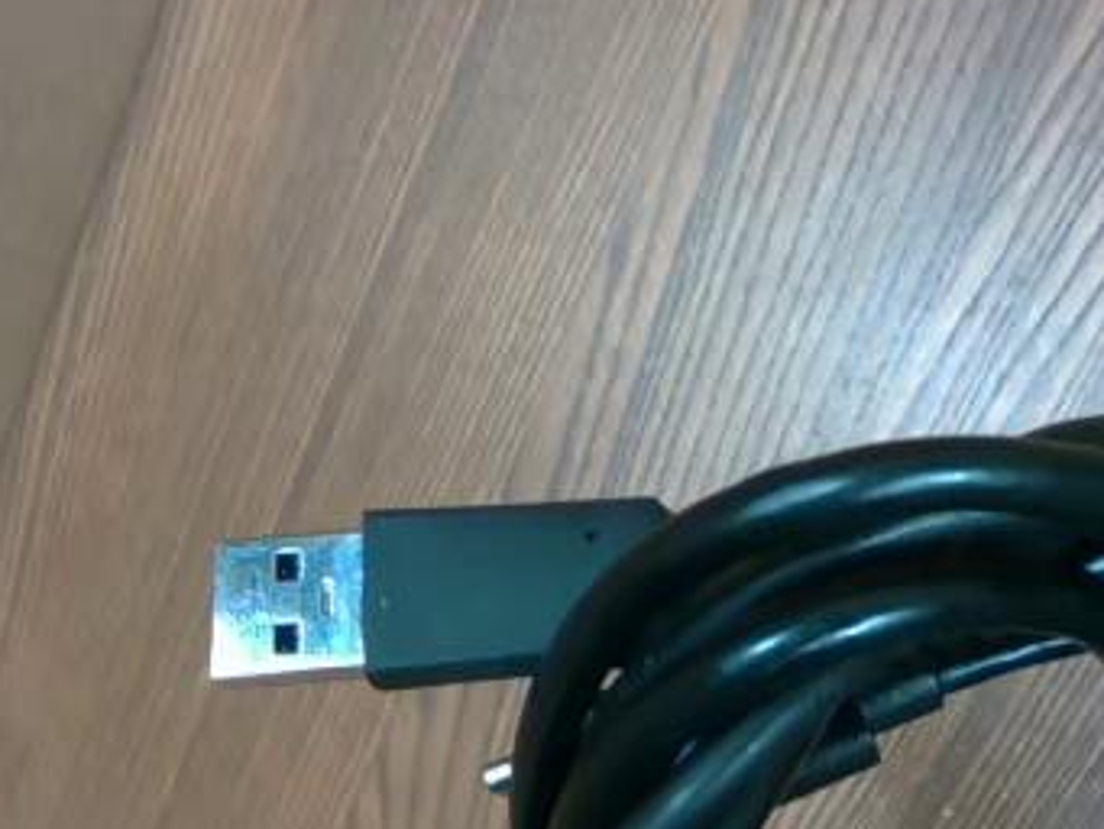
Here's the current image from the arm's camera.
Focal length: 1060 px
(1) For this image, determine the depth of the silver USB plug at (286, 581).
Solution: Seen from the camera, the silver USB plug at (286, 581) lies at a depth of 3.3 in.
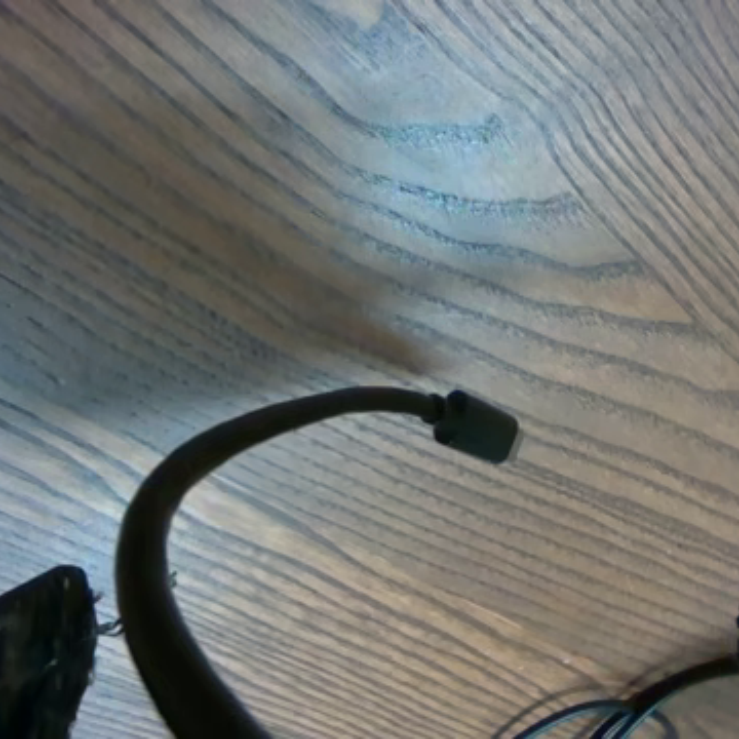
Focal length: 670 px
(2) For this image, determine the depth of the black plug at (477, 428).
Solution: Seen from the camera, the black plug at (477, 428) lies at a depth of 7.9 in.
